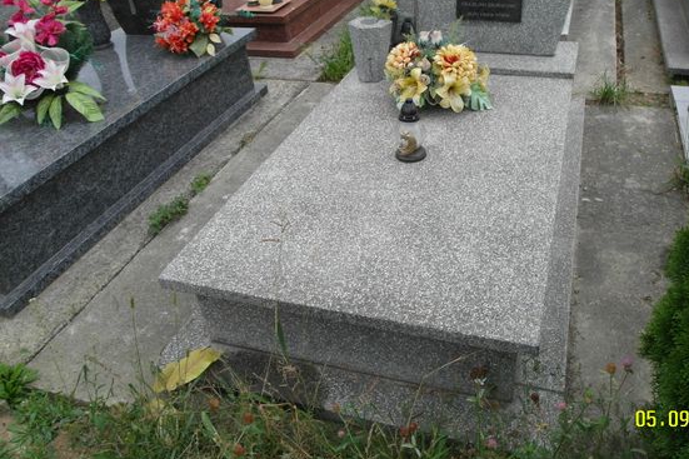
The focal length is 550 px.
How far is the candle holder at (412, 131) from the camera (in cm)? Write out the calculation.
Edges: (410, 99), (410, 163)
Actual size ≈ 21.6 cm
Size in pixels = 163 - 99 = 64 px
Distance = focal length · actual size / size in pixels = 550 · 21.6 / 64 = 185.6 cm
